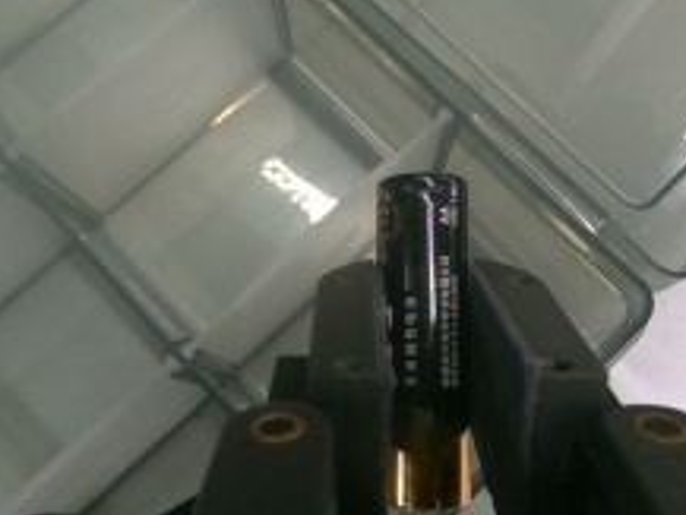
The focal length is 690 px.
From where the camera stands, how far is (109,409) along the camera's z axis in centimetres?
15.2

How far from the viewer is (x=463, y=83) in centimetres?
16.2

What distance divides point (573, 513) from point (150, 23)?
0.152 m

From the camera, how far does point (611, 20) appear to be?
170mm

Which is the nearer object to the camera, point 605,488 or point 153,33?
point 605,488

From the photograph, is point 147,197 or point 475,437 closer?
point 475,437

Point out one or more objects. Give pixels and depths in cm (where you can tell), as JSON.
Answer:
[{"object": "open box", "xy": [7, 229], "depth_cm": 13.8}, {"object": "clear lid", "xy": [621, 55]}, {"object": "battery", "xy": [422, 323], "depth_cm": 9.0}]

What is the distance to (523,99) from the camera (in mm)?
166

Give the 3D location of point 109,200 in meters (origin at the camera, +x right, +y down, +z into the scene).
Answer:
(-0.052, -0.013, 0.156)

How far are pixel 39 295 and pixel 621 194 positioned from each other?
0.445 feet

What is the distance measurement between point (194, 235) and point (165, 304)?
0.017 meters

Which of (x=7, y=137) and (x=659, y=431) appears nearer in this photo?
(x=659, y=431)

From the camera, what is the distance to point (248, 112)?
0.167 metres

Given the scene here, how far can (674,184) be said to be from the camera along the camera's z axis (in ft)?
0.522

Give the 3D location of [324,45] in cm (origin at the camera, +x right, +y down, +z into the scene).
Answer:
(-0.4, -5.1, 16.7)

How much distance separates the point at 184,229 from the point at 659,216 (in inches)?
4.32

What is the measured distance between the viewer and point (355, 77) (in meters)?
0.166

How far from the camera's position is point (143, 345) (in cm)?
15.5
